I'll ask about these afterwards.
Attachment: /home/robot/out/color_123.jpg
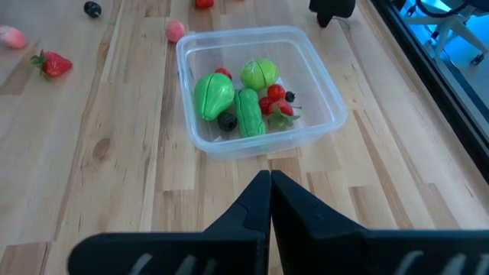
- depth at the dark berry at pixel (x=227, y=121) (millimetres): 314
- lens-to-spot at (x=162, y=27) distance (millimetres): 419
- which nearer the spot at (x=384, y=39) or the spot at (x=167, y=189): spot at (x=167, y=189)
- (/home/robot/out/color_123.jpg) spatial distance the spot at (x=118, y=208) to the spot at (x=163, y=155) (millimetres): 75
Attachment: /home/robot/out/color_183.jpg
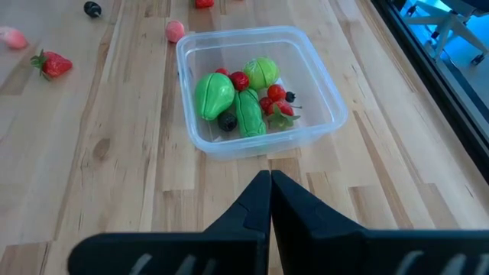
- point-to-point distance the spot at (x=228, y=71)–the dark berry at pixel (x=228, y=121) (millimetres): 83
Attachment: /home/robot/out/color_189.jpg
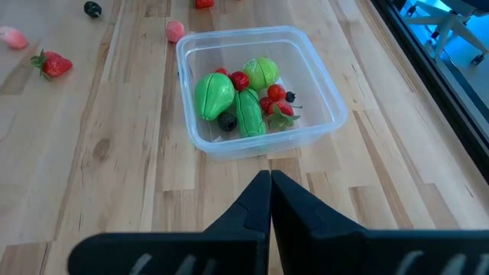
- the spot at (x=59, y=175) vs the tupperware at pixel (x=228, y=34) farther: tupperware at pixel (x=228, y=34)
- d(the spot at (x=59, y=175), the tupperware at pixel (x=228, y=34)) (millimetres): 260
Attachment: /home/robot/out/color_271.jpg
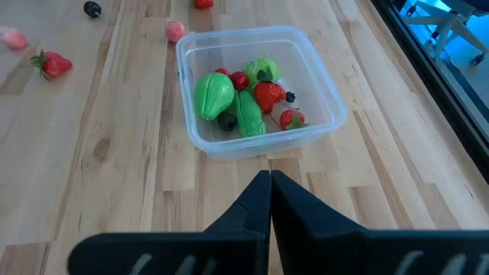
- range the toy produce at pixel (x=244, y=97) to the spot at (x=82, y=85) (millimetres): 227
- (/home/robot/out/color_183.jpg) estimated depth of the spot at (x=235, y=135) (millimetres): 323
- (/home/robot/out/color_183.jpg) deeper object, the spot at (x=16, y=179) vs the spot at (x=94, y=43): spot at (x=94, y=43)
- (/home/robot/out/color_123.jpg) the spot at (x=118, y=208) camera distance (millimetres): 263
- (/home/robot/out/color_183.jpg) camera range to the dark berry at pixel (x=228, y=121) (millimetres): 314
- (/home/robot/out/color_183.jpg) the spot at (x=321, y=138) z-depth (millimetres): 332
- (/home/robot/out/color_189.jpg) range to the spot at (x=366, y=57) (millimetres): 427
